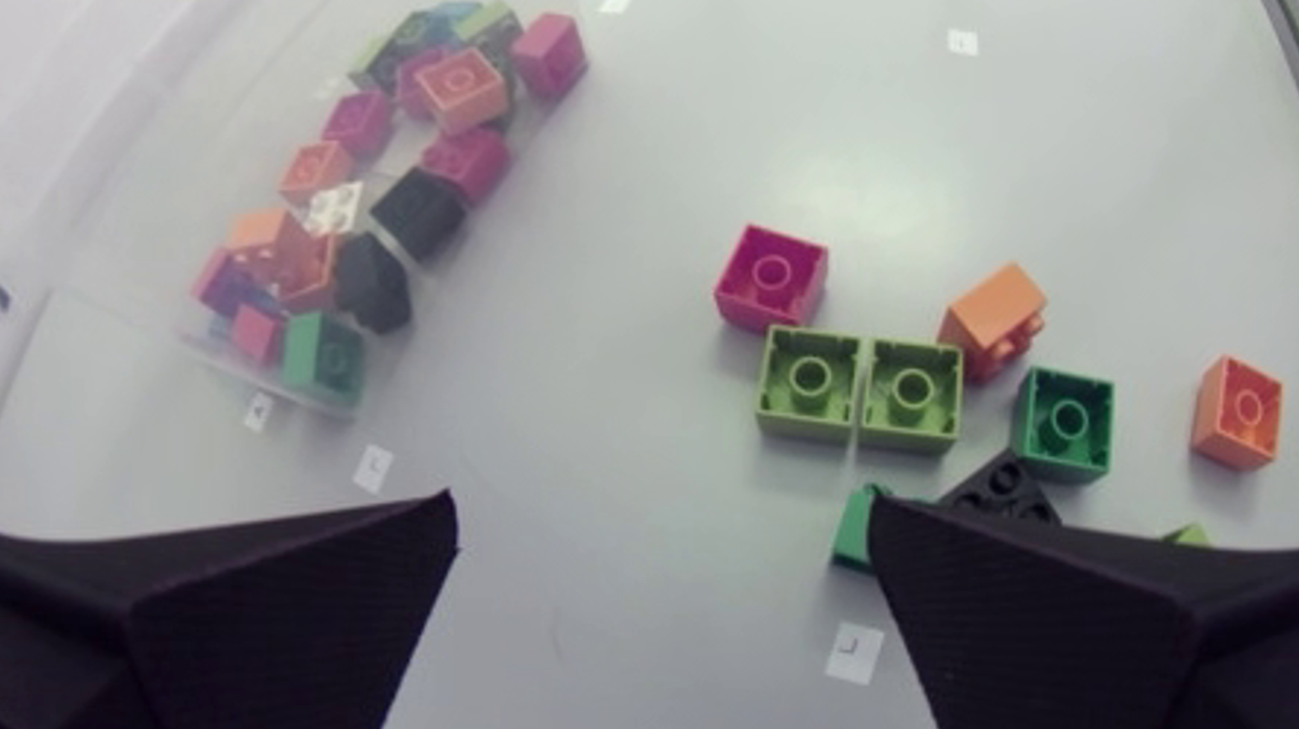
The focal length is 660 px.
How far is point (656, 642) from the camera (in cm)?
20.4
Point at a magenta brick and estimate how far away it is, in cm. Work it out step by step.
Pixel: (767, 288)
Edge pixels: (756, 329), (784, 236)
Span in the image = √((784 − 756)² + (329 − 236)²) = 97 px
Real span ≈ 3.6 cm
Depth = focal length × real span / span in the image = 660 × 3.6 / 97 = 24.5 cm
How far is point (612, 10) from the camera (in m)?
0.349
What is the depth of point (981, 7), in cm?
29.6
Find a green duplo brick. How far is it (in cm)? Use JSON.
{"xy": [1069, 402], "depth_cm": 18.7}
